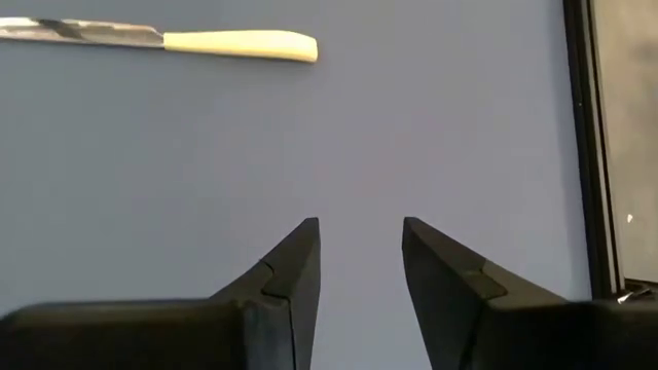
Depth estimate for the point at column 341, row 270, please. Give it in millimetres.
Approx. 256mm.
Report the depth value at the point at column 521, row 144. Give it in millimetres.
Approx. 327mm.
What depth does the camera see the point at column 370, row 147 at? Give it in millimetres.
Approx. 275mm.
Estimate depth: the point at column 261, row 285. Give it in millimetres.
Approx. 66mm.
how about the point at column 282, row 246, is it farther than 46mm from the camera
Yes.
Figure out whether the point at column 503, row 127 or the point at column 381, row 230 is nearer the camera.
The point at column 381, row 230.
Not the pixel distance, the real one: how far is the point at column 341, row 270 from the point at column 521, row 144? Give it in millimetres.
Approx. 221mm.
